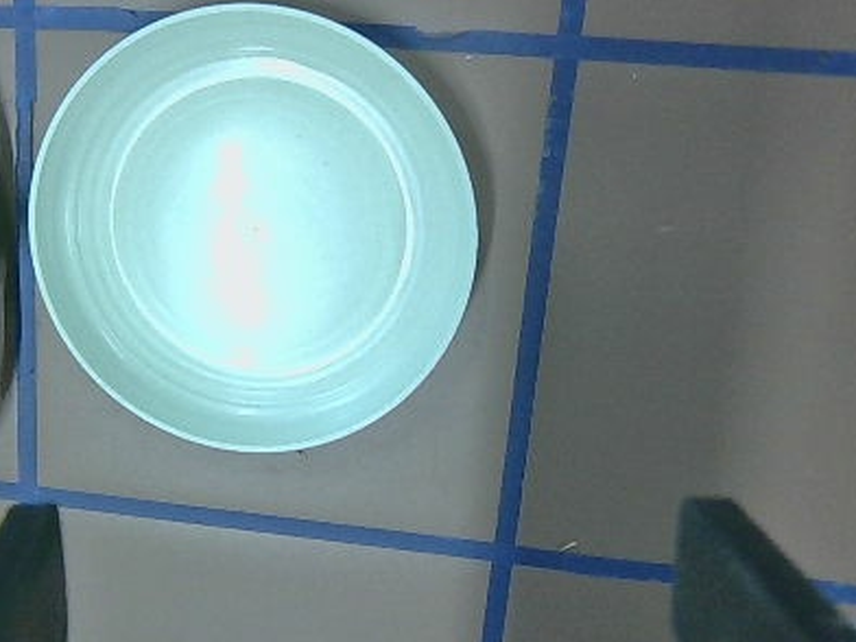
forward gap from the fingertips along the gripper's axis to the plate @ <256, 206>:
30.2 centimeters
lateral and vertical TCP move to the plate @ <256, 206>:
left: 3.5 centimeters / up: 0.7 centimeters
